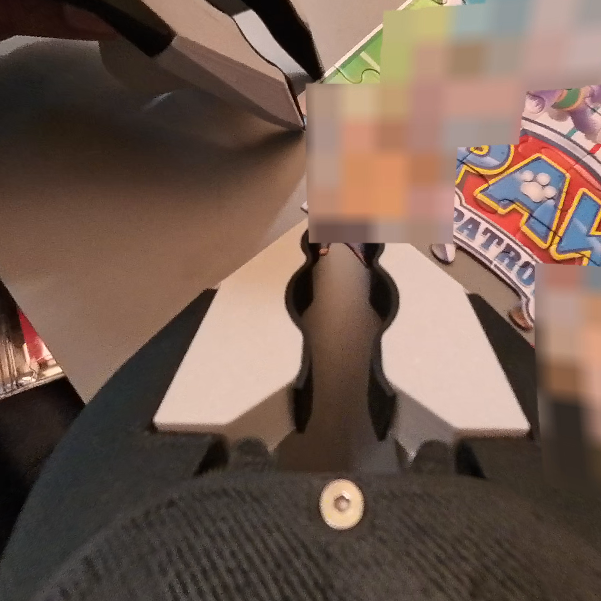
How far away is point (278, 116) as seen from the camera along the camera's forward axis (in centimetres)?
14.3

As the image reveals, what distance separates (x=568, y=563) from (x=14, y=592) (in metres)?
0.068

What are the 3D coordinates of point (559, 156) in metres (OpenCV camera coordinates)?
(0.120, -0.066, 0.147)

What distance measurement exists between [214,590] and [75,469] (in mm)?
31

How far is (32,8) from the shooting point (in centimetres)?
11.3

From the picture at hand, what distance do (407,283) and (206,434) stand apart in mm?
58

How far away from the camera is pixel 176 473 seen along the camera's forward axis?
0.210 feet

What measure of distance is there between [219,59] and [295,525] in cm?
12.9

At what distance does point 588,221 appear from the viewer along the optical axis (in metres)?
0.142

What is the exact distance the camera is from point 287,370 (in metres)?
0.076

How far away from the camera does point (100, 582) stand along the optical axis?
5.1cm

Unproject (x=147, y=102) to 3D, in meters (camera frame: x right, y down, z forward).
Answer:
(-0.070, -0.094, 0.169)

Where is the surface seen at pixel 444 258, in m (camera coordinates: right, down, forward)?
(0.062, -0.019, 0.147)

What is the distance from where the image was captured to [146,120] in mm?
168

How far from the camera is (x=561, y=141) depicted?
0.148 metres

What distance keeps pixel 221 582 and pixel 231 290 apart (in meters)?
0.061

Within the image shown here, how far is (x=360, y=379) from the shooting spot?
0.475 ft
